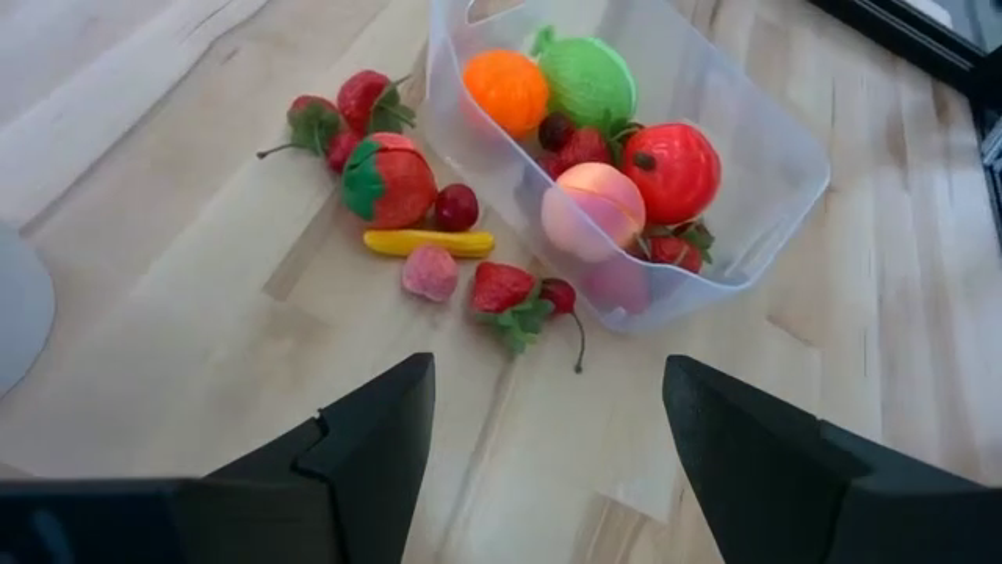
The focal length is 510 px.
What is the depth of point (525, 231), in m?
0.280
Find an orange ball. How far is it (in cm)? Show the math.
Position in the image: (508, 90)
Edge pixels: (475, 55), (544, 117)
Size in pixels = √((544 − 475)² + (117 − 55)²) = 93 px
Actual size ≈ 5.2 cm
Distance = focal length × actual size ÷ size in pixels = 510 × 5.2 ÷ 93 = 28.5 cm
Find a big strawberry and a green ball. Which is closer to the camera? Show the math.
Big strawberry: pixel (385, 179), depth ≈ 23.0 cm
Green ball: pixel (584, 82), depth ≈ 29.8 cm
Compare the depths: 23.0 < 29.8
Closer to the camera: big strawberry
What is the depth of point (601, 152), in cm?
29.1
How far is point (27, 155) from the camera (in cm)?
22.3
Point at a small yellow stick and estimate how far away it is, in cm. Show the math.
Position in the image: (429, 243)
Edge pixels: (363, 241), (493, 244)
Size in pixels = √((493 − 363)² + (244 − 241)²) = 130 px
Actual size ≈ 6.6 cm
Distance = focal length × actual size ÷ size in pixels = 510 × 6.6 ÷ 130 = 25.9 cm
